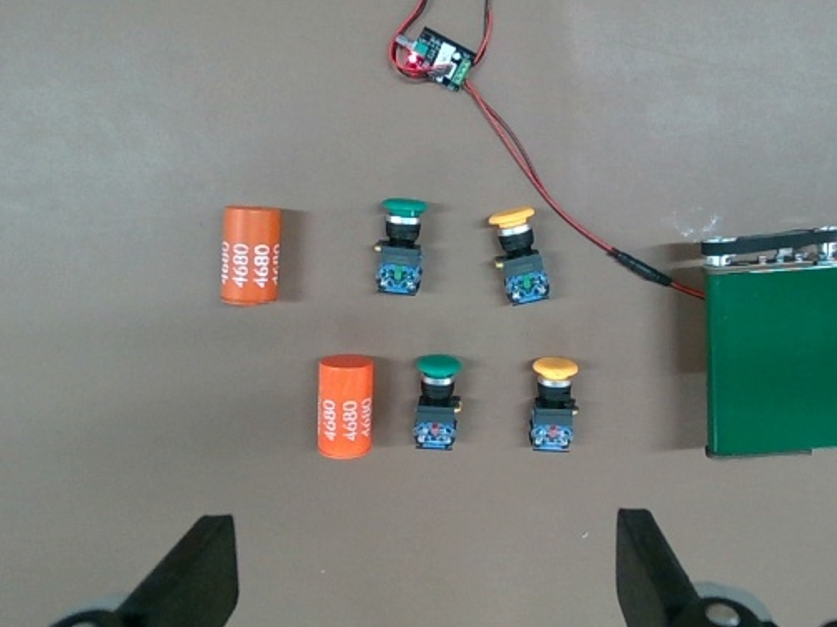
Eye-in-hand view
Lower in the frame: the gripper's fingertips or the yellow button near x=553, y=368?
The gripper's fingertips.
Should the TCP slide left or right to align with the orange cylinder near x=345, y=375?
Left.
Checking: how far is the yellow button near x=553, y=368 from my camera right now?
About 55.4 cm.
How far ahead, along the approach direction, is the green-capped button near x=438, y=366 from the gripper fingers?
About 39.0 cm.
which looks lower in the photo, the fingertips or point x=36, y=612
Point x=36, y=612.
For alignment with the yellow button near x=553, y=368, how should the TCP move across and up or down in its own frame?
Right by 8.0 cm, then down by 4.5 cm.
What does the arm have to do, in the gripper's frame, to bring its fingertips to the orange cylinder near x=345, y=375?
Left by 9.6 cm, then down by 4.7 cm, then forward by 37.3 cm.
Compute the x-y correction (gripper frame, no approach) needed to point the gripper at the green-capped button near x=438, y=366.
Left by 1.9 cm, then down by 4.4 cm.
